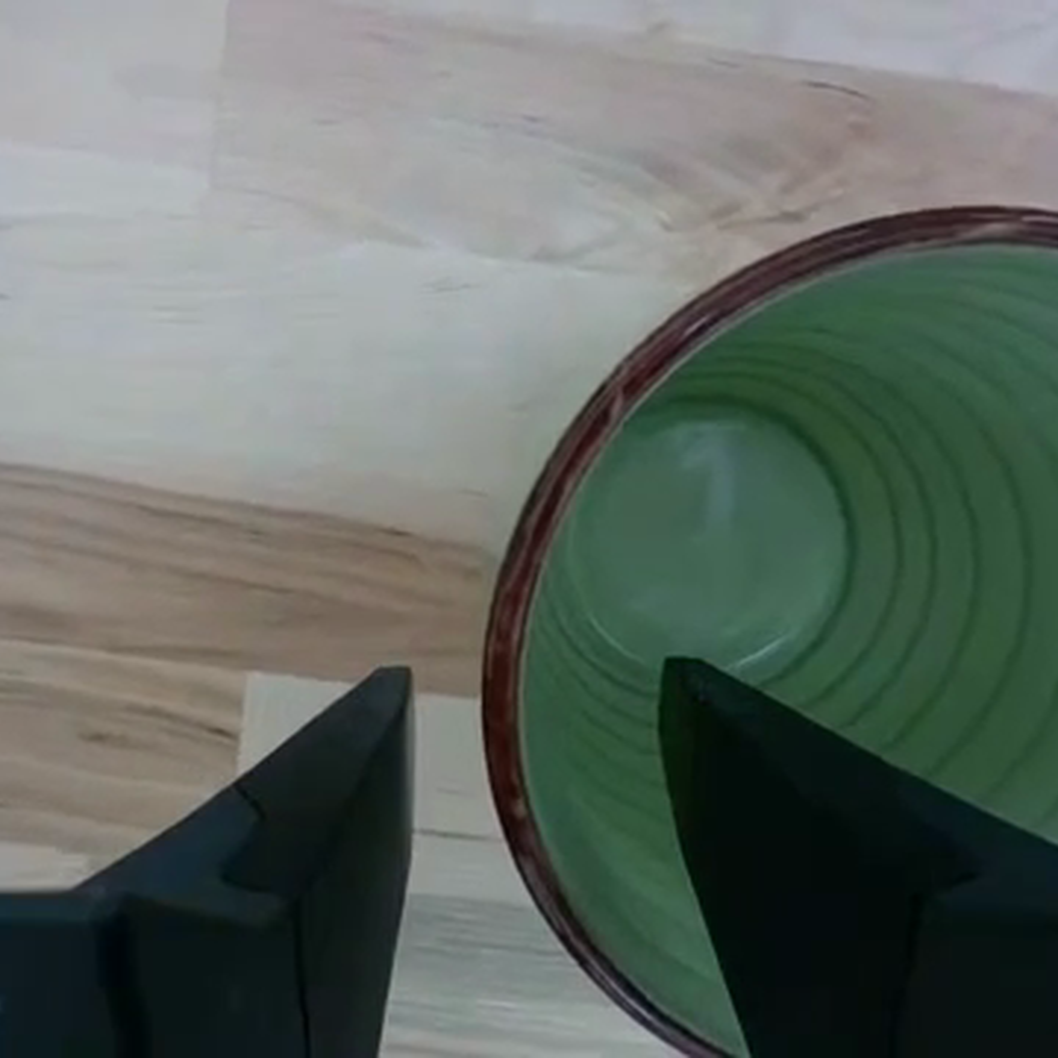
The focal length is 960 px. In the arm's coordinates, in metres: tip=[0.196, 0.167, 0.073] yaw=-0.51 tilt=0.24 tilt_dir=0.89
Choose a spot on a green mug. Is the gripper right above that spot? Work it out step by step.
Green mug: at (953, 486)
Spot straight below the gripper: (532, 704)
Gap right in the image ≈ 0.073 m
Gap up in the image ≈ 0.023 m
Image right, in the arm's axes = (cos(yaw), sin(yaw)) = (cos(-0.51), sin(-0.51)) = (0.873, -0.488)
Image up, in the arm's axes = (-sin(yaw), cos(yaw)) = (0.488, 0.873)
Move = gap right × image right + gap up × image up = 0.073 × (0.873, -0.488) + 0.023 × (0.488, 0.873) = (0.075, -0.016) m
Goal = tip + move = (0.196, 0.167) + (0.075, -0.016) = (0.271, 0.151) m
Distance to move = √(0.075² + (-0.016)²) = 0.077 m
Lined up (within 0.02 m)? 0.077 ≥ 0.02, so no
